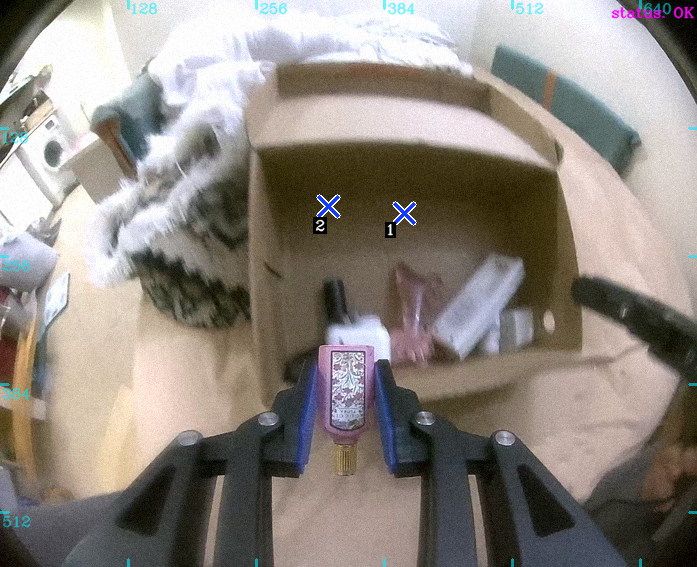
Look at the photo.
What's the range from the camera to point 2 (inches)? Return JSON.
{"estimate_in": 10.4}
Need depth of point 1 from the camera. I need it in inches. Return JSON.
{"estimate_in": 10.6}
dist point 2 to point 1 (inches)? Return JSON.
{"estimate_in": 3.2}
